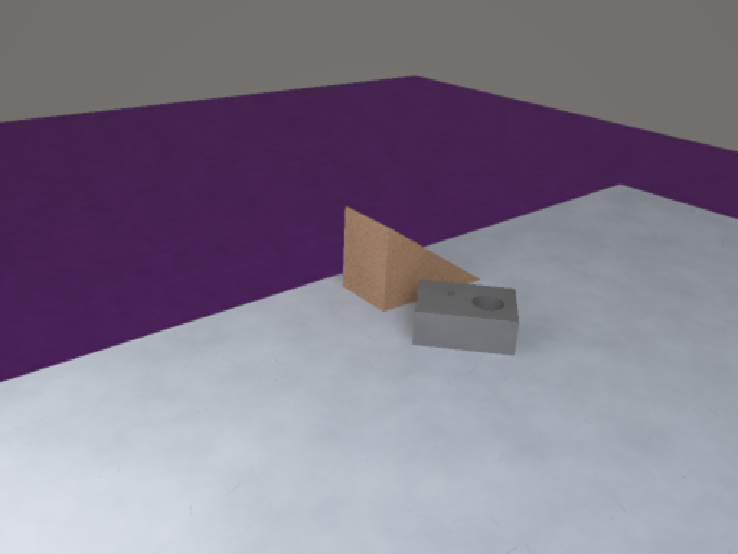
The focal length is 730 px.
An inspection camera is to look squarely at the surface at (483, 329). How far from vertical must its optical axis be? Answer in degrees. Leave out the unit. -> 90
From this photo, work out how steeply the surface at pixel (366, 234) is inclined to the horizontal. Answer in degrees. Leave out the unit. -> 90
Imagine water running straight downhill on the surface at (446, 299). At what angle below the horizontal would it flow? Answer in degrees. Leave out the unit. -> 1
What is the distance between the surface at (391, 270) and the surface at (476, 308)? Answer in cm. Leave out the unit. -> 10
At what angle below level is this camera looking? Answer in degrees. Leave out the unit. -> 25
